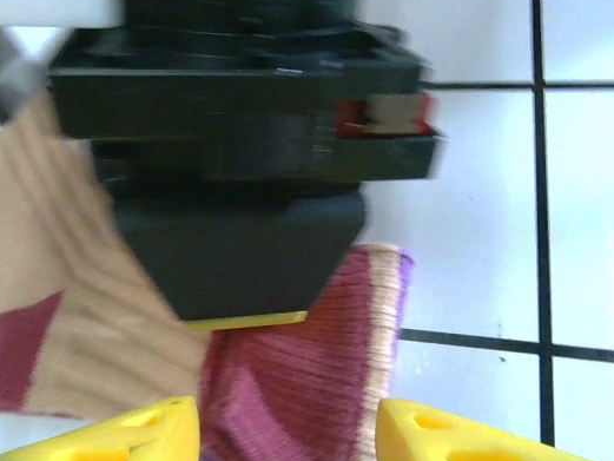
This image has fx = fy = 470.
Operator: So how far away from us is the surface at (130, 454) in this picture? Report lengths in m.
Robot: I'd estimate 0.066 meters.
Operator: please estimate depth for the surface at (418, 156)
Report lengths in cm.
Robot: 8.9 centimeters, roughly.
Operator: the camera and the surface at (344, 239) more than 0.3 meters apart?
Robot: no
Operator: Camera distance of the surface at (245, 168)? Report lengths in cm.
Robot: Somewhere near 7.8 centimeters.
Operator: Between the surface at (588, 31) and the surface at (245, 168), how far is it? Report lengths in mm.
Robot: About 178 millimeters apart.
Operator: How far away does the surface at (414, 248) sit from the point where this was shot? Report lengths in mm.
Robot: 170 millimeters from the camera.
